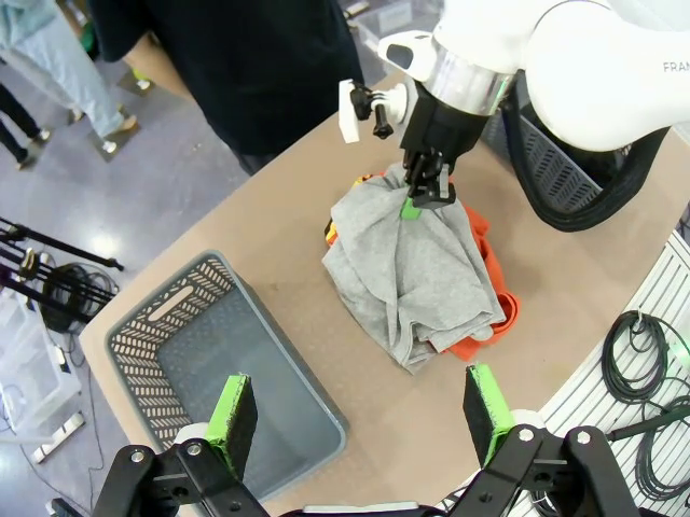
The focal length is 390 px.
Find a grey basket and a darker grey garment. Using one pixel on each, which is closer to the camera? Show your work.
Grey basket: at (202, 329), depth: about 58.7 cm
Darker grey garment: at (411, 279), depth: about 49.5 cm
Compare the depths: 49.5 < 58.7
Closer to the camera: darker grey garment
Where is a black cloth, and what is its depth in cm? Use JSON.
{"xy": [262, 64], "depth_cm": 61.9}
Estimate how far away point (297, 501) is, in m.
0.49
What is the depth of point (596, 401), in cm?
59.7
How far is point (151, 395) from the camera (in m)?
0.49
